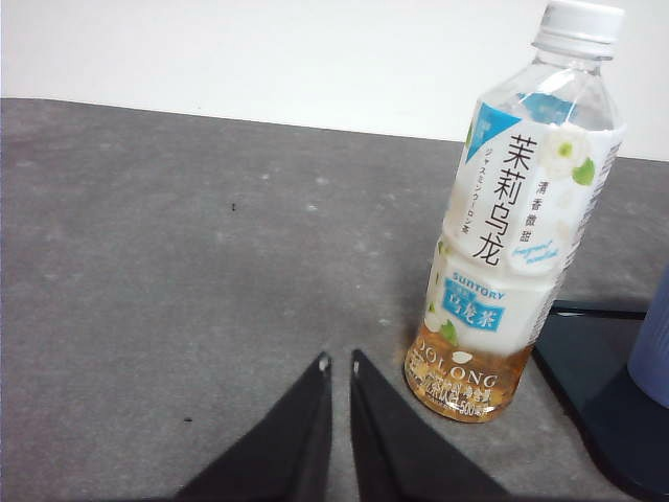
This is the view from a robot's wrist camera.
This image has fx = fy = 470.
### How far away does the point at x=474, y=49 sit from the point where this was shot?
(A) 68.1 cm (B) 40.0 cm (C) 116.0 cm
(A)

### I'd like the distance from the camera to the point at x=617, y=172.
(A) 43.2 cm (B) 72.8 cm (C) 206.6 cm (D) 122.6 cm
(B)

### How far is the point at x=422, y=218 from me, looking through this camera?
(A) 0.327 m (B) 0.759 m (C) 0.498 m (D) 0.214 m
(C)

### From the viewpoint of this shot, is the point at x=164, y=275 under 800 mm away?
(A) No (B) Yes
(B)

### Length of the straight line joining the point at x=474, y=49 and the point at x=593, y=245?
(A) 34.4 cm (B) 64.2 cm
(A)

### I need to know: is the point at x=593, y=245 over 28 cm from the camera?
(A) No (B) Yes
(B)

